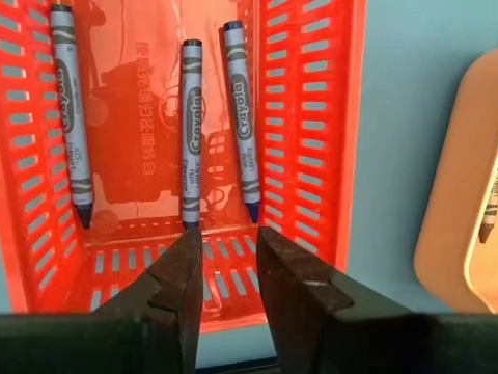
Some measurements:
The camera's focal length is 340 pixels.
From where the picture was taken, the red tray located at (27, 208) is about 10.6 centimeters away.
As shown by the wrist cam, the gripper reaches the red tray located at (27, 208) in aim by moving up.
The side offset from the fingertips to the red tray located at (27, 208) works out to 6.6 centimeters left.
